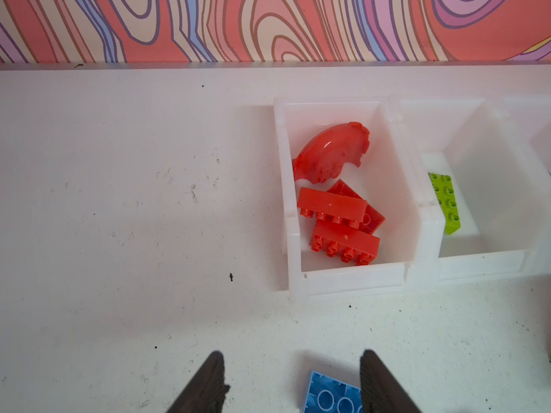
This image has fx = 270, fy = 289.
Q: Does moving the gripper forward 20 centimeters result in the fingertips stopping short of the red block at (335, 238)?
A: no
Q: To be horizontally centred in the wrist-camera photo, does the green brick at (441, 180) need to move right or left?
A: left
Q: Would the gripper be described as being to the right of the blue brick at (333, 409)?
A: no
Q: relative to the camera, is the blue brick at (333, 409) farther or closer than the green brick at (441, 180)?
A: closer
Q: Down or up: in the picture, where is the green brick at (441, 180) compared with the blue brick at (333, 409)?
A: up
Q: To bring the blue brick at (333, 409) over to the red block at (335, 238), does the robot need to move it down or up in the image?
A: up
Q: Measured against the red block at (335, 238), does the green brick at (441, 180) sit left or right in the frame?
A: right
